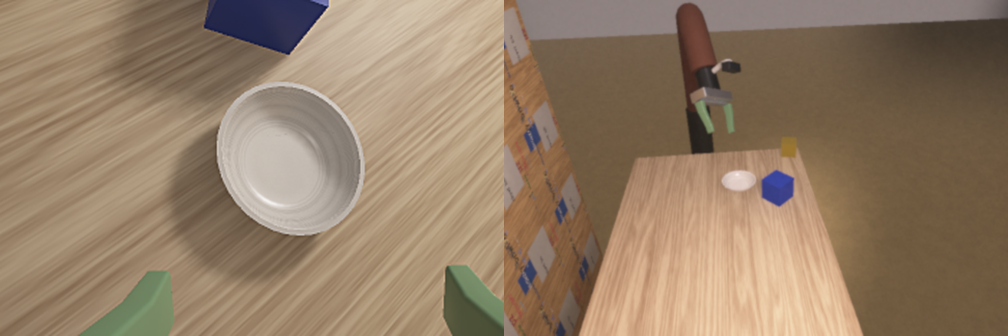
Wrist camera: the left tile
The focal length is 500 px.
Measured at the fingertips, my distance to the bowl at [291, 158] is 15.6 cm.
